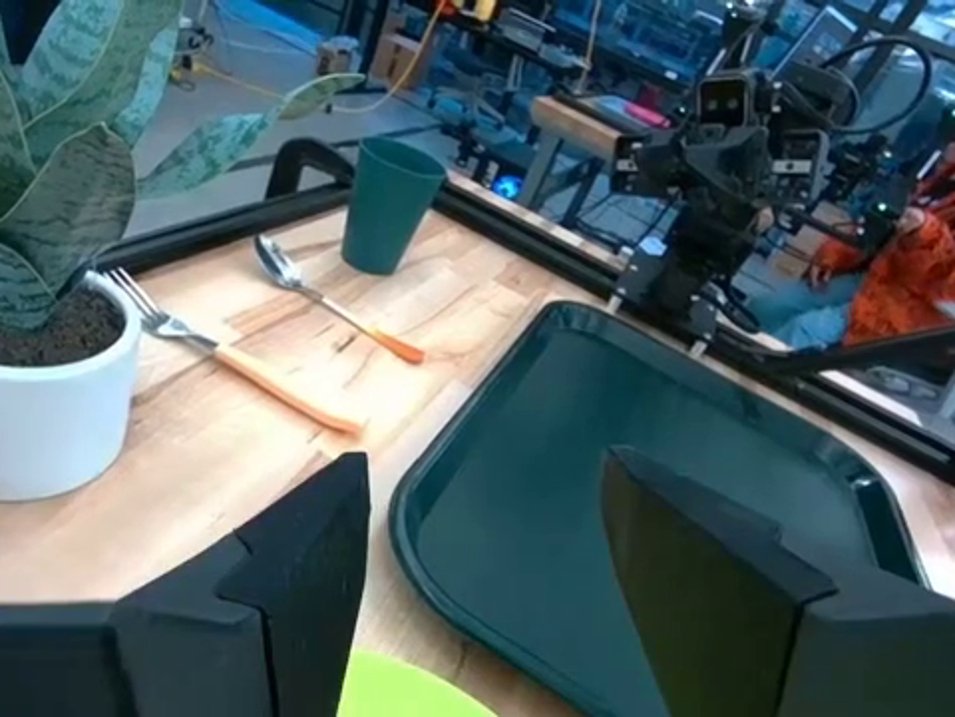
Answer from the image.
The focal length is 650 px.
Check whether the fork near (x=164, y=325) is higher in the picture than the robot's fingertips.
Yes.
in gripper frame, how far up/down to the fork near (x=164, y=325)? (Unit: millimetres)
Go 69 millimetres down.
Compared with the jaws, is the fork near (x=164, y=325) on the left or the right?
Left!
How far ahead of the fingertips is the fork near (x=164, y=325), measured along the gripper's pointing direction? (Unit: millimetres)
323 millimetres from the fingertips.
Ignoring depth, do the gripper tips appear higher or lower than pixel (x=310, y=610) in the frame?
The gripper tips are higher in the frame.
